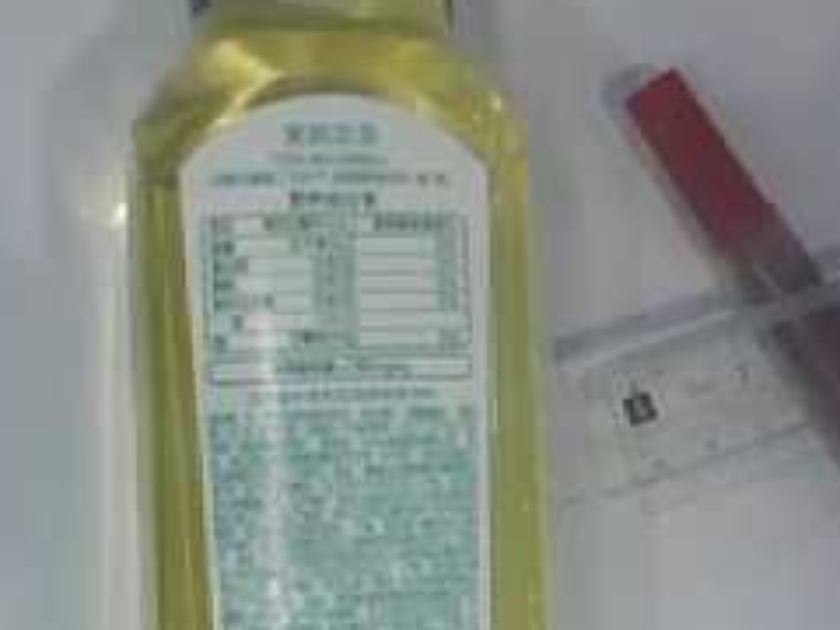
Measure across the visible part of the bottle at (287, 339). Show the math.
True size: about 5.9 cm
Edge pixels: (137, 349), (538, 325)
Size in pixels = sqrt((538 - 137)^2 + (349 - 325)^2) = 402 px
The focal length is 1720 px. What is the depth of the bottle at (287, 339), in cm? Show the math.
Distance = focal length * true size / size in pixels = 1720 * 5.9 / 402 = 25.2 cm
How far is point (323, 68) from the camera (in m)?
0.25
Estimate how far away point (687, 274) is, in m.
0.32
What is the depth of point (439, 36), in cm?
26.7
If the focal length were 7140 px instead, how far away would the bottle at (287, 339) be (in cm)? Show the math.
Distance = focal length * true size / size in pixels = 7140 * 5.9 / 402 = 104.8 cm
